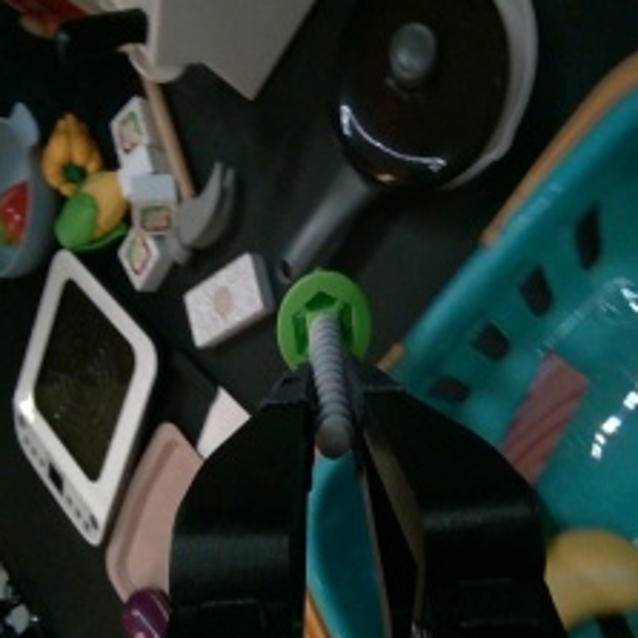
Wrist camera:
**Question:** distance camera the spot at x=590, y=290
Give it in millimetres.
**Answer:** It's roughly 269 millimetres from the lens.

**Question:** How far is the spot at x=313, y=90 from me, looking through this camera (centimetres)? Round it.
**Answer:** It's about 35 centimetres away.

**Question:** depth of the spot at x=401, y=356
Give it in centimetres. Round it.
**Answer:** Depth: 19 centimetres.

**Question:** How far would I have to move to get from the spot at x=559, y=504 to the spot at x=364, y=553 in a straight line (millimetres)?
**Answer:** Just about 129 millimetres.

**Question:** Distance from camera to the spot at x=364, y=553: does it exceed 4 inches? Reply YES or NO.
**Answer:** YES

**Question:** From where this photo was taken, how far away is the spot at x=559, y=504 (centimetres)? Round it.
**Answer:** 28 centimetres from the camera.

